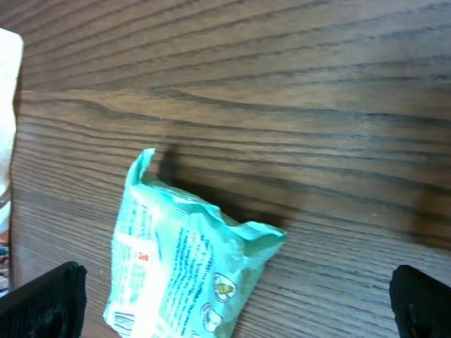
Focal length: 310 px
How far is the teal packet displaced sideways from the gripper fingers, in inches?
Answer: left by 1 in
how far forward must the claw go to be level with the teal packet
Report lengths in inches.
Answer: ~1 in
